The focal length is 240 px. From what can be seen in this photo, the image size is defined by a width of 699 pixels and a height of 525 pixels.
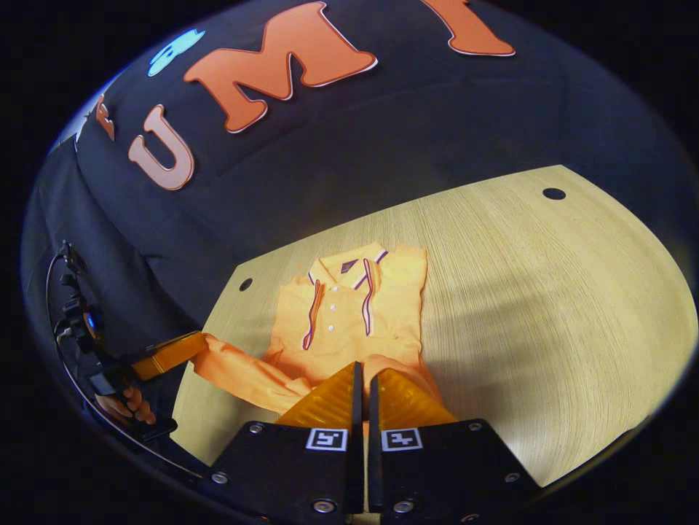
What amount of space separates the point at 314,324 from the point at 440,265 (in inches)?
9.06

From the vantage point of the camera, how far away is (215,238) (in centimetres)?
68.8

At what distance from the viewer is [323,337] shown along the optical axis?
0.340 m

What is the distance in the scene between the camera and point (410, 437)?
58 millimetres

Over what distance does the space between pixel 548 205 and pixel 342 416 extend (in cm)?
50.2

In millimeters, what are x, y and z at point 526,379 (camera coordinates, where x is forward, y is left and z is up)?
(165, -184, -138)

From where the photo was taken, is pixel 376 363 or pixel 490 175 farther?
pixel 490 175

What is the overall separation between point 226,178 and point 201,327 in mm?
704

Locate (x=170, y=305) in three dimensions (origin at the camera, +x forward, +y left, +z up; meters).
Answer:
(0.721, 0.708, -0.185)

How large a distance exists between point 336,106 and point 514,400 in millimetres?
580

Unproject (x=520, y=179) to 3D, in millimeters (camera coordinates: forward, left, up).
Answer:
(427, -407, 234)

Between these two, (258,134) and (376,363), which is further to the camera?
(258,134)

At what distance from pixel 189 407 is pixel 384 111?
0.792 meters

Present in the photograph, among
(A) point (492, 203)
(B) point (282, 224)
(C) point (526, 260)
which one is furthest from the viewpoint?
(B) point (282, 224)

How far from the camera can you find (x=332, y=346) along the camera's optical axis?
31.9 centimetres

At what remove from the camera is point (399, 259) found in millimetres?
393

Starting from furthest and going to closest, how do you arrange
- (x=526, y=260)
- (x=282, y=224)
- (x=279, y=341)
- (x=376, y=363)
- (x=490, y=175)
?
(x=282, y=224) → (x=490, y=175) → (x=279, y=341) → (x=526, y=260) → (x=376, y=363)

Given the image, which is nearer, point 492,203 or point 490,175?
point 492,203

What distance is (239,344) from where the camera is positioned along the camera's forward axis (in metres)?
0.423

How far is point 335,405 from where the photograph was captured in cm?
9.2

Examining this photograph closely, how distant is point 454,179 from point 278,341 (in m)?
0.546

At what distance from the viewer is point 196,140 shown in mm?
411

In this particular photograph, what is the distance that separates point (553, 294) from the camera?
217 mm
